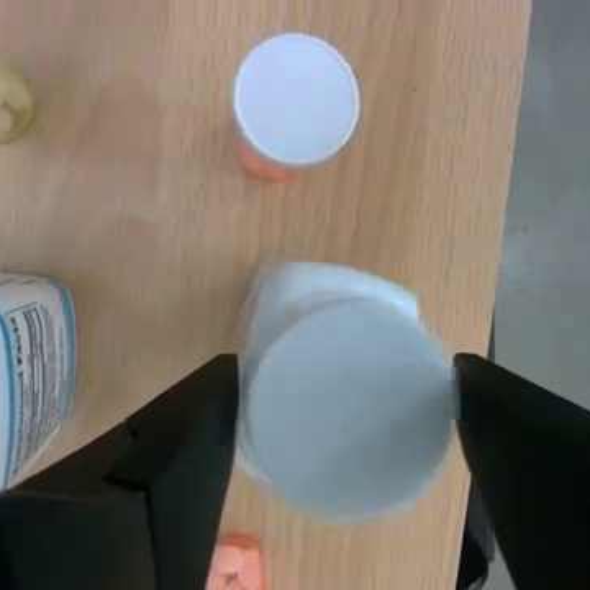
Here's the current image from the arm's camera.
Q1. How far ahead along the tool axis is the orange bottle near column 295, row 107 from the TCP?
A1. 0.018 m.

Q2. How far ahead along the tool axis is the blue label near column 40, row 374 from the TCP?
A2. 0.020 m.

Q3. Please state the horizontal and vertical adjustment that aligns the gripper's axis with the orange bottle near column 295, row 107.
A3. 0.013 m to the left / 0.053 m up.

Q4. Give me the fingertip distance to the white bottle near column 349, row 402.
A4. 0.016 m.

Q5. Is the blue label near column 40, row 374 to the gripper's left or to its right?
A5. Left.

